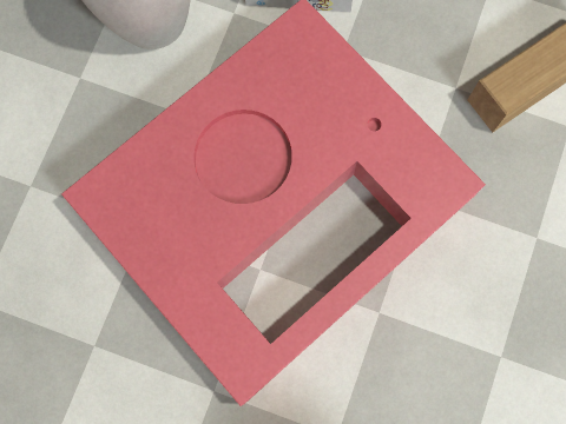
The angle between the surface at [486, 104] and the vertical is 0°.
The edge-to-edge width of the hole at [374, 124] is 6 millimetres.
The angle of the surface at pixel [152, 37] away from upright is 11°.
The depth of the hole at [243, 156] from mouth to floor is 5 millimetres.
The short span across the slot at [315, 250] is 35 millimetres.
